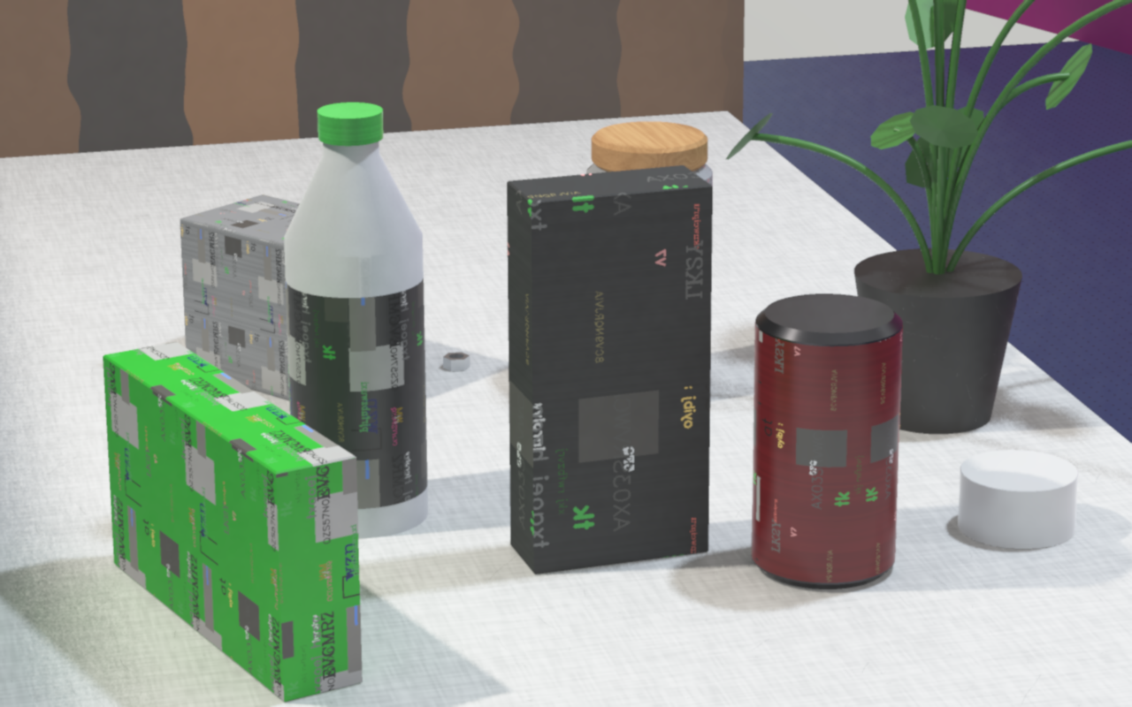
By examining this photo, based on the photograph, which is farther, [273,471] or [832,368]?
[832,368]

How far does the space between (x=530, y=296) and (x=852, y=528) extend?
178mm

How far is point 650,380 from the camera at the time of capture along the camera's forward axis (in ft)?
4.59

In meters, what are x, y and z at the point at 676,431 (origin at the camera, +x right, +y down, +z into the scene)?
(0.051, 0.036, 1.412)

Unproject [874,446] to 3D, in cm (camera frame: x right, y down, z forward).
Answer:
(13.7, 4.2, 137.5)

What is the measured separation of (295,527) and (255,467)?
3.0cm

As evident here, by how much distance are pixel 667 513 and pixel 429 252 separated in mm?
512

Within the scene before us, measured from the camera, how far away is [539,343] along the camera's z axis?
1.38 m

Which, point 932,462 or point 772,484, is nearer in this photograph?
point 772,484

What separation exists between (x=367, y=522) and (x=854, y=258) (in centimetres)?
52.6

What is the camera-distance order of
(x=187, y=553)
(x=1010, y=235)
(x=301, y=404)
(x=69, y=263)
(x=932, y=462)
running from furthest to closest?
1. (x=1010, y=235)
2. (x=69, y=263)
3. (x=932, y=462)
4. (x=301, y=404)
5. (x=187, y=553)

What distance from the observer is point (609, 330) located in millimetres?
1386

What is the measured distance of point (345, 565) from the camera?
1.28 m

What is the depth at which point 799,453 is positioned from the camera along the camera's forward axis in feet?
4.50

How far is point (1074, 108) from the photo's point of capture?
592.0cm

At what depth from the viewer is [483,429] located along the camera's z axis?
5.242ft

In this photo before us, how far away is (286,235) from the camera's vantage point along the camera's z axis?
143.6 centimetres

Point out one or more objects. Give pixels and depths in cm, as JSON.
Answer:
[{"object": "cylinder", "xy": [1017, 499], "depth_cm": 143.1}]
